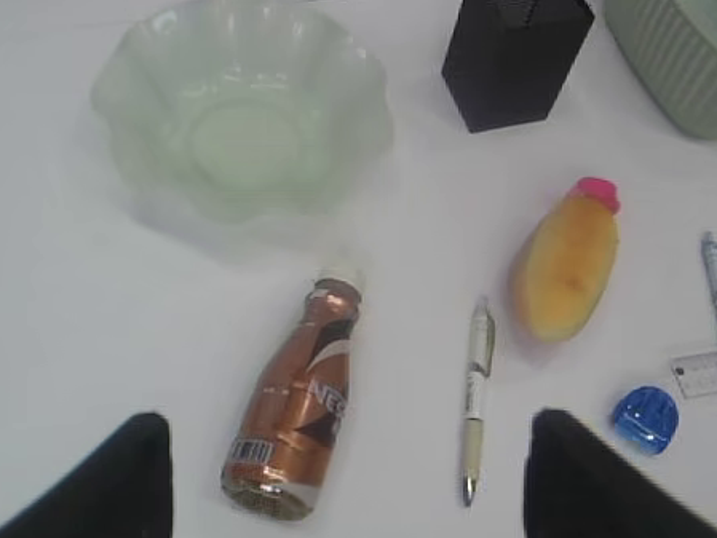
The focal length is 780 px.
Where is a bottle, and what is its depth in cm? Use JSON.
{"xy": [278, 458], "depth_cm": 43.7}
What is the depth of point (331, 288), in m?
0.512
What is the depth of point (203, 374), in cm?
51.8
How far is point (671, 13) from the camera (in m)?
0.633
